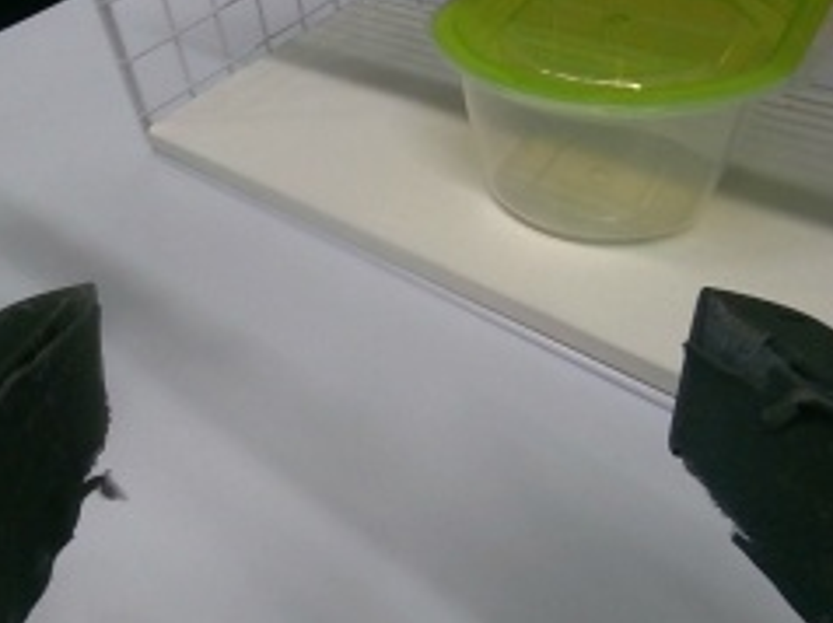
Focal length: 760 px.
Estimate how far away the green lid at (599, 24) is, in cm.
20.3
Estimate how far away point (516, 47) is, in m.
0.219
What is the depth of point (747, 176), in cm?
25.5
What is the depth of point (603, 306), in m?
0.224
